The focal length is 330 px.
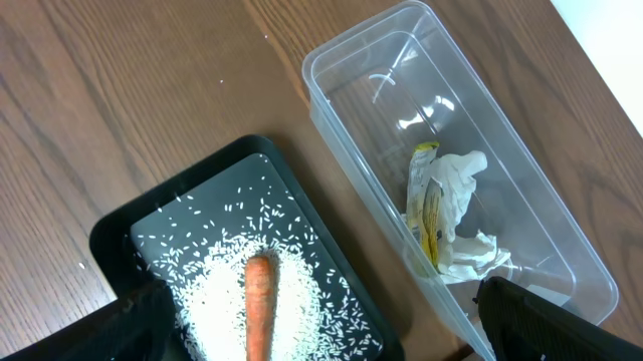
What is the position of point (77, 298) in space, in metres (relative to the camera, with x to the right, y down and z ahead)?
(-0.238, 0.114, 0.313)

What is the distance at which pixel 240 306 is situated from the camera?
327 mm

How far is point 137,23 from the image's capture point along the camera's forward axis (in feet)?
1.160

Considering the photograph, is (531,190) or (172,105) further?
(172,105)

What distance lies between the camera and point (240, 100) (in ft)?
1.170

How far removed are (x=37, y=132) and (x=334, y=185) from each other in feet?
1.010

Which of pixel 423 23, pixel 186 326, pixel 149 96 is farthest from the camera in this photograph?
pixel 149 96

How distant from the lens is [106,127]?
336 millimetres

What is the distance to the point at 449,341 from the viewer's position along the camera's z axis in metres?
0.349

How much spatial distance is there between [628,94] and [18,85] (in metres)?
0.697

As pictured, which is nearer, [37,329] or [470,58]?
[37,329]

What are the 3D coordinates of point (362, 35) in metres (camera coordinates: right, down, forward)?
(0.033, -0.126, 0.281)

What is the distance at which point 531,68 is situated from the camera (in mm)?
409

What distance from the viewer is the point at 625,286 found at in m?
0.385

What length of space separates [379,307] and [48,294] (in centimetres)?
32.7

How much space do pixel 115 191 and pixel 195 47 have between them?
0.175 meters

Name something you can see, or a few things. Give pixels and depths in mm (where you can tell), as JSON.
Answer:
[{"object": "clear tub", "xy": [342, 60]}, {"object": "carrot", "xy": [259, 311], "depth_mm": 313}, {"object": "black tray", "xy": [116, 236], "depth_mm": 315}, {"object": "tissue", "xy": [460, 175], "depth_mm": 325}, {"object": "table", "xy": [90, 90], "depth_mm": 339}]

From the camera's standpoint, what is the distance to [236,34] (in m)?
0.366
